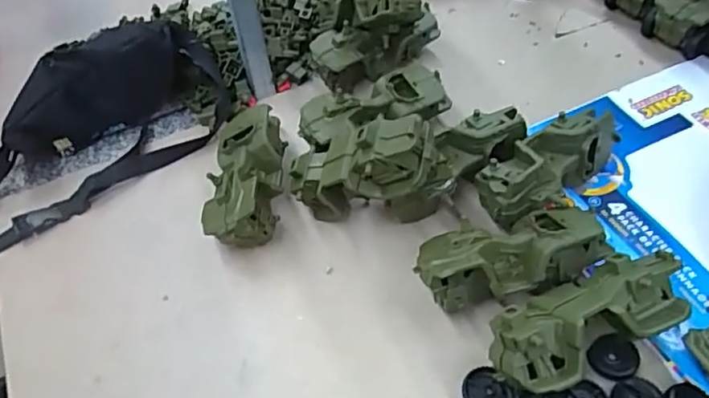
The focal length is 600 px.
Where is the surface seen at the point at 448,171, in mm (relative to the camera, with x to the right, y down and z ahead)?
(105, -31, 671)

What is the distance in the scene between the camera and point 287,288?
63.9cm

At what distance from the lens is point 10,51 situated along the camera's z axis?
122.8cm

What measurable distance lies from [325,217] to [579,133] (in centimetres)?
29.4

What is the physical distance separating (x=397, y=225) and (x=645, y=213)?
27.4cm

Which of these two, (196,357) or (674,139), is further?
(674,139)

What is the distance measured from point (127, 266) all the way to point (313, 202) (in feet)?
0.721

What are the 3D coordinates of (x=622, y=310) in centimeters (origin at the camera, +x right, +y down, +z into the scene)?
(22.6, 9.5, 50.8)

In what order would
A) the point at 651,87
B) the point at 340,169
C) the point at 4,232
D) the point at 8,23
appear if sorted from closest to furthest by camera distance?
the point at 340,169
the point at 4,232
the point at 651,87
the point at 8,23

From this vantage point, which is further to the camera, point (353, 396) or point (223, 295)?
point (223, 295)

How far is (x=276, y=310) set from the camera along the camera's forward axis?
623 mm

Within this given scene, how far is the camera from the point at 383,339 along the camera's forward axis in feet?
1.912

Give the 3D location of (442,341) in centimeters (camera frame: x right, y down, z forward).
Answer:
(8.4, 13.7, 57.7)

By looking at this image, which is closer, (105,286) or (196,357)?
(196,357)

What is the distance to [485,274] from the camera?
551mm

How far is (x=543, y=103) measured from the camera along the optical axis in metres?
0.807

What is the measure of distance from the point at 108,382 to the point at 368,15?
529mm

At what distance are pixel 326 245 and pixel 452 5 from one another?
50.6 cm

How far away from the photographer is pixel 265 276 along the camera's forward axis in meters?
0.654

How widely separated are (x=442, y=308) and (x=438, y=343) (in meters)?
0.036

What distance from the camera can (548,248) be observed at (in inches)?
22.39

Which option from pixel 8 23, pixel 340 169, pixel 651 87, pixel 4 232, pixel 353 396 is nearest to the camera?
pixel 353 396

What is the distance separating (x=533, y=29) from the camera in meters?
0.918
